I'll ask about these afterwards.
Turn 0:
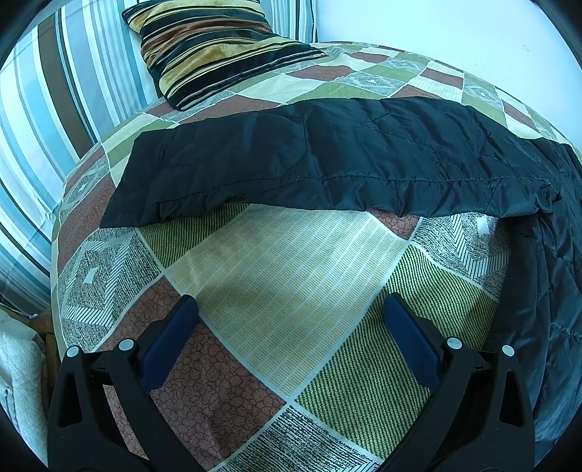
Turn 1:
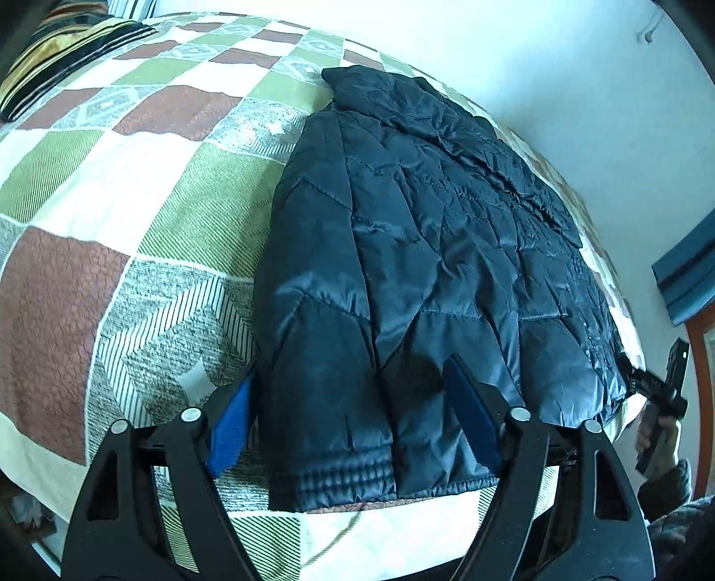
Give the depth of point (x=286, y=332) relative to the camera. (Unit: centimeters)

10.1

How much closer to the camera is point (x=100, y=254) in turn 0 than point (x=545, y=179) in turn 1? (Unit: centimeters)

50.0

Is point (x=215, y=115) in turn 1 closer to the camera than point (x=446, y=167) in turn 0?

no

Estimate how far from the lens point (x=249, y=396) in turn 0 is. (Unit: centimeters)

8.1

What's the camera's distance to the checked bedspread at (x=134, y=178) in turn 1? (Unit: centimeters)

12.2

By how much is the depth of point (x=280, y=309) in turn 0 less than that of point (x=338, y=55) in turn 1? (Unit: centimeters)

31.3

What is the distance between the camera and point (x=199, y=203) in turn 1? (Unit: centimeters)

14.0

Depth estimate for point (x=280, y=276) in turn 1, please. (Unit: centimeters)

11.1

